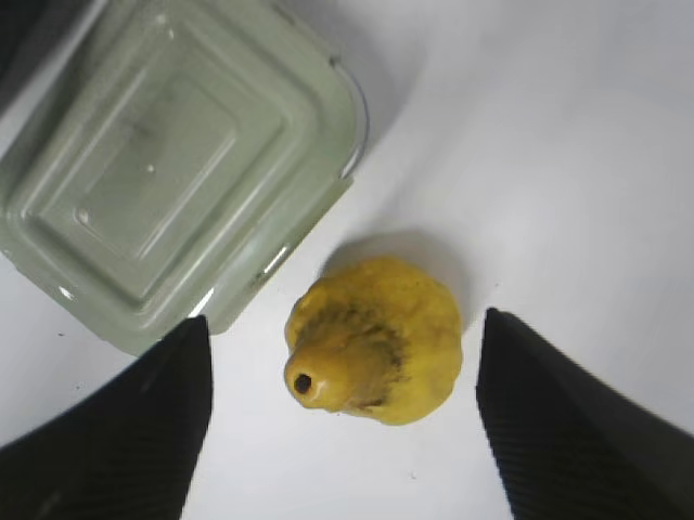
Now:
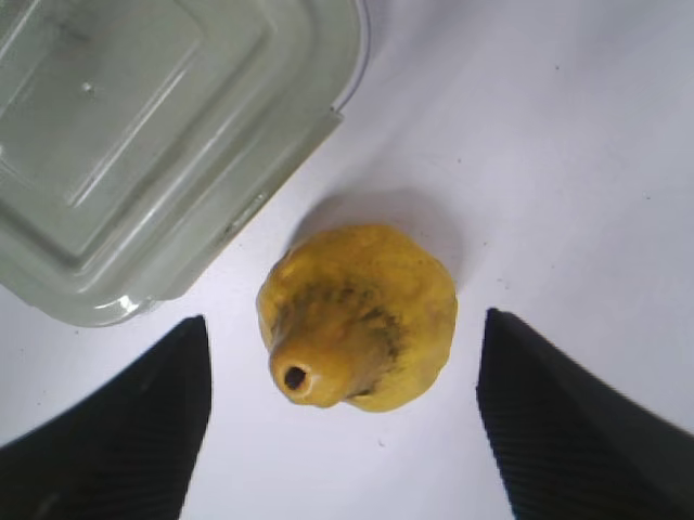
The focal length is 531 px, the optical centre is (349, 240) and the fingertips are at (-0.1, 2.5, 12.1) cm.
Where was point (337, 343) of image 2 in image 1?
[338, 352]
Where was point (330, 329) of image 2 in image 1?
[333, 342]
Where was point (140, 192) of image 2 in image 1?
[189, 246]
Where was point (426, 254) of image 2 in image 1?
[425, 277]
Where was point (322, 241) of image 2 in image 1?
[334, 275]
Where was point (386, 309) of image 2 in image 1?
[387, 324]
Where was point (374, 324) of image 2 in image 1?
[375, 337]
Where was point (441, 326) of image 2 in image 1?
[444, 339]
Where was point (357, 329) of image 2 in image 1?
[358, 341]
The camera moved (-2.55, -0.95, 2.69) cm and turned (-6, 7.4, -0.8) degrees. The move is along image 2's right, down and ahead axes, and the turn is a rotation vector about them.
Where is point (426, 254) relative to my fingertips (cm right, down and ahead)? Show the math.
Match in image 1: (425, 277)
Lens distortion: small
Corrected for the turn = (425, 277) rotated by (6, -7.4, 0.8) degrees = (356, 222)
Parallax in x = 356 - 426 = -70 px
Pixels from centre = 356 - 349 = 7 px
Depth = (focal length × move right - pixels from centre × move ahead) / parallax = (531 × (-2.55) - 7 × 2.69) / (-70) = (-1354.05 - 18.83) / (-70) = -1372.88 / (-70) = 19.6 cm
Right of the camera = (x - centre x) × depth / focal length = (426 - 349) × 19.6 / 531 = 2.8 cm
Down from the camera = (y - centre y) × depth / focal length = (254 - 240) × 19.6 / 531 = 0.5 cm
Offset = (right, down, depth) - fingertips = (2.8, 0.5, 19.6) - (-0.1, 2.5, 12.1) = (2.9, -2.0, 7.5) cm
If I closed now, would that point be between the fingertips? no
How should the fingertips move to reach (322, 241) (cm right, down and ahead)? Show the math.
Match in image 1: (334, 275)
Lens distortion: small
Corrected for the turn = (334, 275) rotated by (6, -7.4, 0.8) degrees = (265, 219)
Parallax in x = 265 - 322 = -57 px
Pixels from centre = 265 - 349 = -84 px
Depth = (focal length × move right - pixels from centre × move ahead) / parallax = (531 × (-2.55) - (-84) × 2.69) / (-57) = (-1354.05 - (-225.96)) / (-57) = -1128.09 / (-57) = 19.8 cm
Right of the camera = (x - centre x) × depth / focal length = (322 - 349) × 19.8 / 531 = -1.0 cm
Down from the camera = (y - centre y) × depth / focal length = (241 - 240) × 19.8 / 531 = 0.0 cm
Offset = (right, down, depth) - fingertips = (-1.0, 0.0, 19.8) - (-0.1, 2.5, 12.1) = (-0.9, -2.5, 7.7) cm
If I closed now, would that point be between the fingertips? no
